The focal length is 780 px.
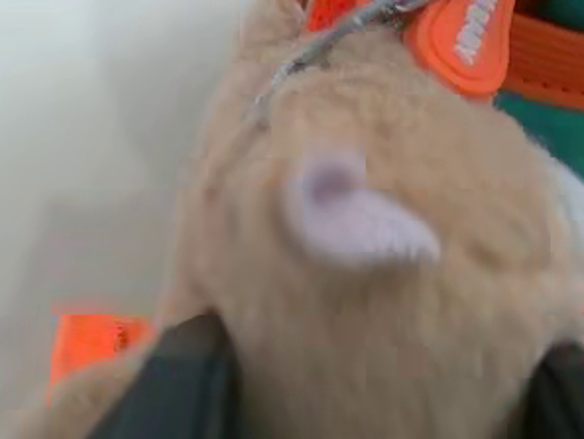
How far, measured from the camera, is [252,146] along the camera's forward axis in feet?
0.292

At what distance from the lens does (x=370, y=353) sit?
7.5 cm

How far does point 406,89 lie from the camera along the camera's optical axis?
9.4 centimetres

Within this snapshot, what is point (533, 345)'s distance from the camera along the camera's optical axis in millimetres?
77

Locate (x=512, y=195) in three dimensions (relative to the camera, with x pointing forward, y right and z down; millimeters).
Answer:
(84, 24, -2)

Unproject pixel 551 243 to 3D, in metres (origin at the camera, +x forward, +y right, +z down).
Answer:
(0.083, 0.028, 0.003)

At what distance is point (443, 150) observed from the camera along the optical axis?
3.43 inches

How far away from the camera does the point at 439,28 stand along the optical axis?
0.106 metres

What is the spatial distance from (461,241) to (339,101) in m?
0.023

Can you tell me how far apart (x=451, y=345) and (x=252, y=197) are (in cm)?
2.5

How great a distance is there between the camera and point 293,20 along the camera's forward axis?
0.136 metres

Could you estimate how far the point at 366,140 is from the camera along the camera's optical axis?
0.284 feet

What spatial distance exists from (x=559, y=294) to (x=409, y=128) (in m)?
0.025

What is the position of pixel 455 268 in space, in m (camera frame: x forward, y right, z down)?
(0.077, 0.016, 0.005)

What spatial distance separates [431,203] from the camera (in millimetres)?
81

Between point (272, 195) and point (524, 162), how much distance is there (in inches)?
1.20
